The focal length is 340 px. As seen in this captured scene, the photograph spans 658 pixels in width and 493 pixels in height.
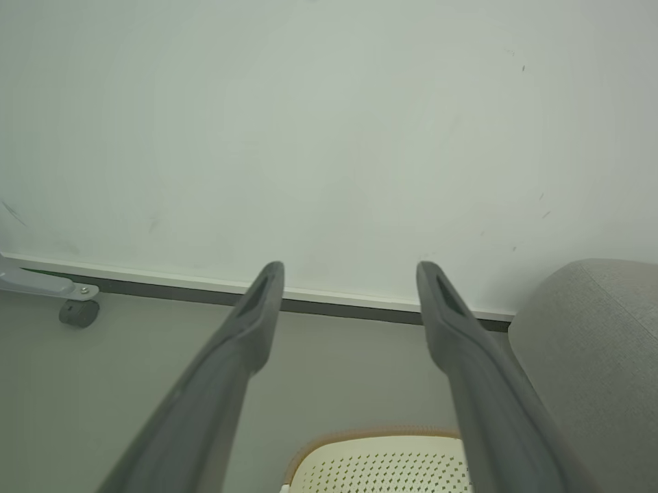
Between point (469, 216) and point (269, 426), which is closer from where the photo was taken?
point (269, 426)

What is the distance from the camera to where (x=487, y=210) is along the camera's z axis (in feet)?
2.20

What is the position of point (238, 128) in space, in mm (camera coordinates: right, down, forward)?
(-154, -204, 588)

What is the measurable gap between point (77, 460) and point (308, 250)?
19.92 inches

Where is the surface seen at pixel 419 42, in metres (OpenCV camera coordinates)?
(0.145, -0.325, 0.524)

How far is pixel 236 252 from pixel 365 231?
277 millimetres

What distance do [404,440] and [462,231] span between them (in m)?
0.43

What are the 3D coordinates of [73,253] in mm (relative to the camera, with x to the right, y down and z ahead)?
(-531, 15, 704)

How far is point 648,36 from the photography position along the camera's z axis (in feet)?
1.67

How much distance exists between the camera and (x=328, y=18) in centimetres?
50.9

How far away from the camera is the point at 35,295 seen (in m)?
0.70

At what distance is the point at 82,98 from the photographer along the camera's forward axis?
1.833 ft

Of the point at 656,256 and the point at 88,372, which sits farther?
the point at 656,256

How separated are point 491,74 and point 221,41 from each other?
0.44 m

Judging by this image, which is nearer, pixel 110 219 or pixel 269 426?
pixel 269 426

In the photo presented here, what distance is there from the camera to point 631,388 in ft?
1.35

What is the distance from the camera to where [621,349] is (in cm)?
44.3

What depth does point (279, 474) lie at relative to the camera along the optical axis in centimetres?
49.8

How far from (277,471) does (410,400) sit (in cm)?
28.8

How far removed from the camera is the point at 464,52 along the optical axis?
0.53 metres

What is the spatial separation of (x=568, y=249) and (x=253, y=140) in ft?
2.37
